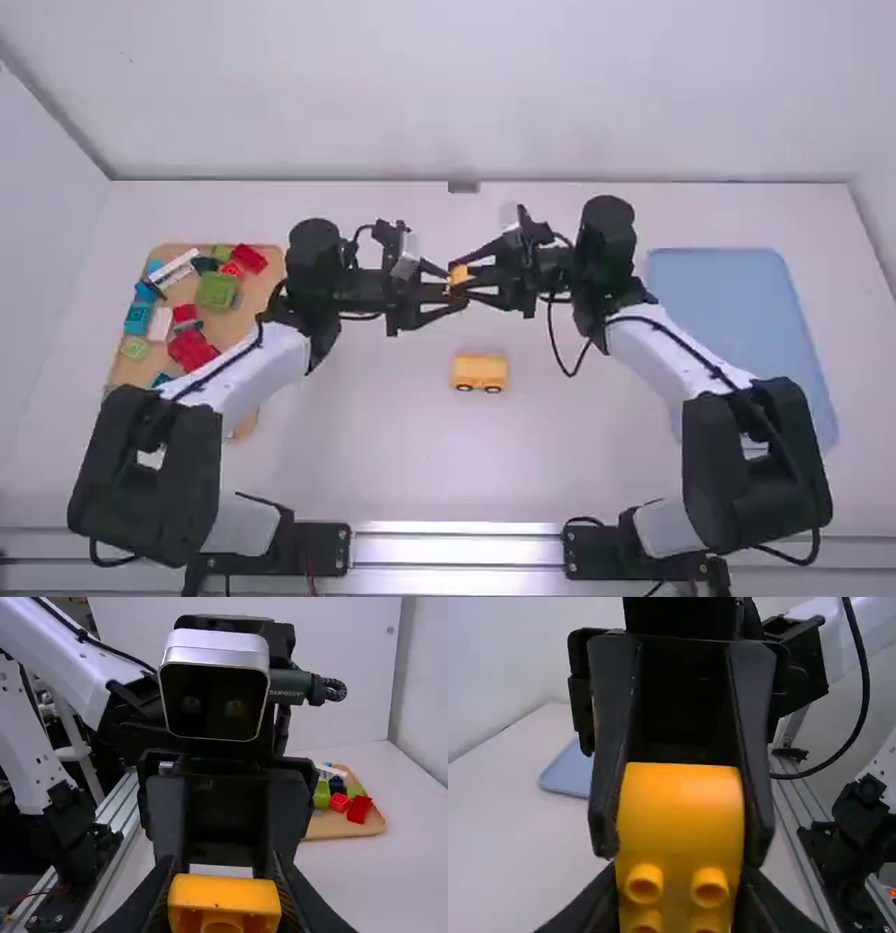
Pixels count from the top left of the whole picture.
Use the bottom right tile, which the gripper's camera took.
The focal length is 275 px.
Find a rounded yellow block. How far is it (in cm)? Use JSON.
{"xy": [680, 814], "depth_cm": 6.6}
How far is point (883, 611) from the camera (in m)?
0.21
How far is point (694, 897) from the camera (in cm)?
6.7
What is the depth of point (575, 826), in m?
0.46
